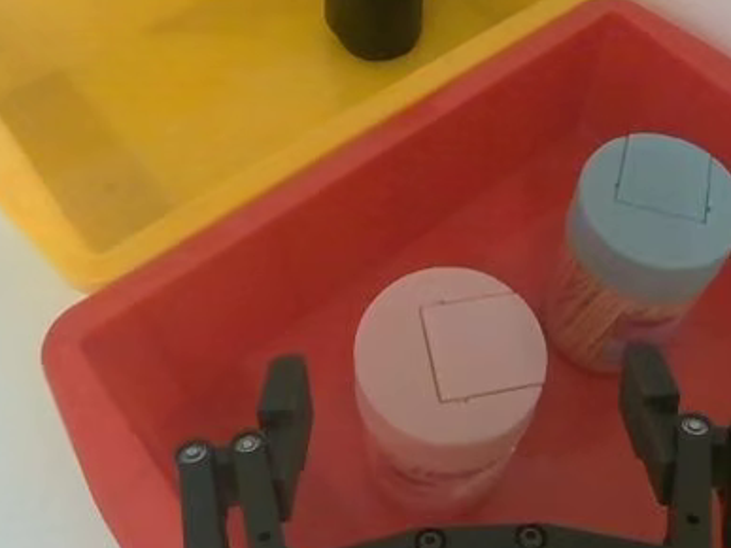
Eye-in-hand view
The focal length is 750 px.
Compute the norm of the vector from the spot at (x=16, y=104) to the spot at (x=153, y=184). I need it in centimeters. about 7.9 cm
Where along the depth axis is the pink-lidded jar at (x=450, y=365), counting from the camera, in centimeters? about 18.6 cm
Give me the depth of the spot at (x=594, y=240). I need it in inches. about 8.2 in
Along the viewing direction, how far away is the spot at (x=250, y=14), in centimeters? about 36.2 cm
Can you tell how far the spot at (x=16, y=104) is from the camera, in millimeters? about 338 mm
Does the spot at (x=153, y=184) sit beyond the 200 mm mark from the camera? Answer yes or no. yes
